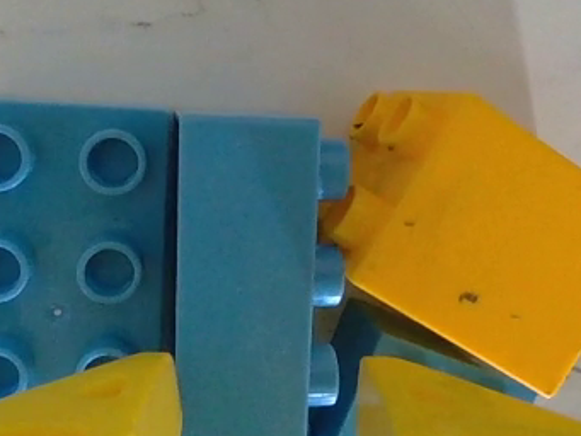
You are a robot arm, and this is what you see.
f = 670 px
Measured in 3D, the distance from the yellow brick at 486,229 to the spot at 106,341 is 5.8 centimetres.
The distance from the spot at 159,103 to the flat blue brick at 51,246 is 3.4 centimetres.
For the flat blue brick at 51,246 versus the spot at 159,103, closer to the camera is the flat blue brick at 51,246.
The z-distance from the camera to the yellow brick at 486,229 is 9.7 centimetres.
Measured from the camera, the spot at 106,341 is 9.9 centimetres away.
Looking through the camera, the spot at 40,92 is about 11.1 centimetres away.
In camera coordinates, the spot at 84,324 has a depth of 9.8 centimetres.
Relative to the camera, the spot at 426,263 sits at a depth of 9.7 centimetres.
